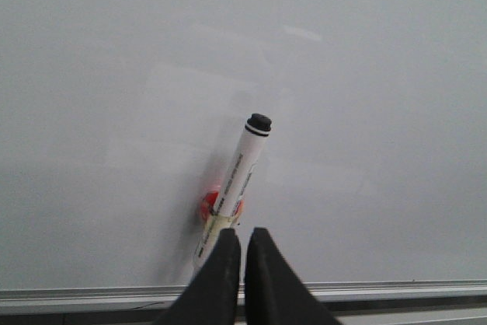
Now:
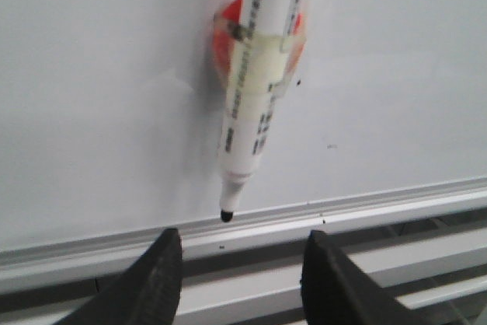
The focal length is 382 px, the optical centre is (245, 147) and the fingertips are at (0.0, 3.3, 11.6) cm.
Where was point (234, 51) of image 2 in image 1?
[209, 218]
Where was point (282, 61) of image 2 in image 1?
[229, 223]
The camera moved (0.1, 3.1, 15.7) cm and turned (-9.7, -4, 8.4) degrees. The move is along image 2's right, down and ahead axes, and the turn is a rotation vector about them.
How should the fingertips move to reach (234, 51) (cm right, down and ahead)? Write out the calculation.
Same point in image 1: (209, 218)
Lens distortion: small
With the camera's turn undone = (209, 218) rotated by (9.7, 4, -8.4) degrees = (242, 155)
Parallax in y = 155 - 51 = 104 px
Pixels from centre = 155 - 147 = 8 px
Depth = (focal length * move down - pixels from centre * move ahead) / parallax = (382 * 3.1 - 8 * 15.7) / 104 = (1184.2 - 125.6) / 104 = 1058.6 / 104 = 10.2 cm
Right of the camera = (x - centre x) * depth / focal length = (234 - 245) * 10.2 / 382 = -0.3 cm
Down from the camera = (y - centre y) * depth / focal length = (51 - 147) * 10.2 / 382 = -2.6 cm
Offset = (right, down, depth) - fingertips = (-0.3, -2.6, 10.2) - (0.0, 3.3, 11.6) = (-0.3, -5.9, -1.4) cm
Between the fingers? no
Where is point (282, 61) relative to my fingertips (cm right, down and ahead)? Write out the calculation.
Same point in image 1: (229, 223)
Lens distortion: small
With the camera's turn undone = (229, 223) rotated by (9.7, 4, -8.4) degrees = (262, 157)
Parallax in y = 157 - 61 = 96 px
Pixels from centre = 157 - 147 = 10 px
Depth = (focal length * move down - pixels from centre * move ahead) / parallax = (382 * 3.1 - 10 * 15.7) / 96 = (1184.2 - 157) / 96 = 1027.2 / 96 = 10.7 cm
Right of the camera = (x - centre x) * depth / focal length = (282 - 245) * 10.7 / 382 = 1.0 cm
Down from the camera = (y - centre y) * depth / focal length = (61 - 147) * 10.7 / 382 = -2.4 cm
Offset = (right, down, depth) - fingertips = (1.0, -2.4, 10.7) - (0.0, 3.3, 11.6) = (1.0, -5.7, -0.9) cm
Between the fingers? no
